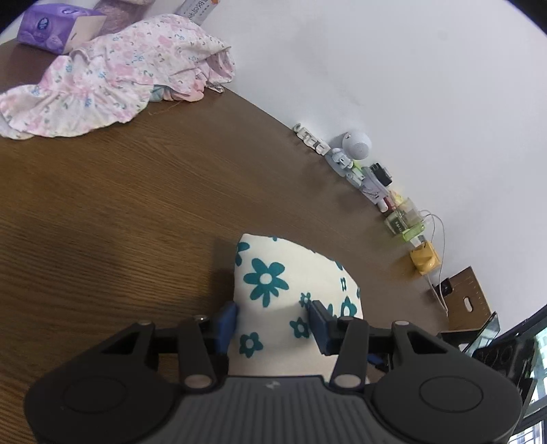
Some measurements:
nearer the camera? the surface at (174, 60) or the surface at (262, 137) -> The surface at (174, 60), it seems.
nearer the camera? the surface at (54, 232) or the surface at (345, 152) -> The surface at (54, 232), it seems.
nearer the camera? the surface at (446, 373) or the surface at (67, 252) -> The surface at (446, 373), it seems.
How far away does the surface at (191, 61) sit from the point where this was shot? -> Its depth is about 12.7 inches.
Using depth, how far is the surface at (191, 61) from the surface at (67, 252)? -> It comes to 14.5 inches.
